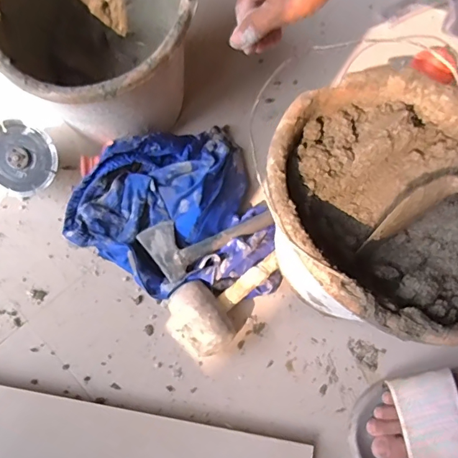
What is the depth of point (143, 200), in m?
0.570
